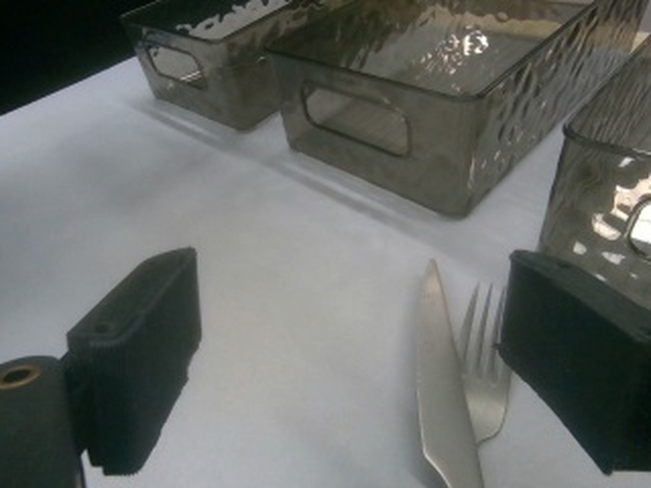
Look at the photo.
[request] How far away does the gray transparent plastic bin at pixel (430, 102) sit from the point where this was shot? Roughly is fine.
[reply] I'd estimate 21 centimeters.
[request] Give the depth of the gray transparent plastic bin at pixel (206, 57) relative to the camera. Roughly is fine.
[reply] I'd estimate 33 centimeters.
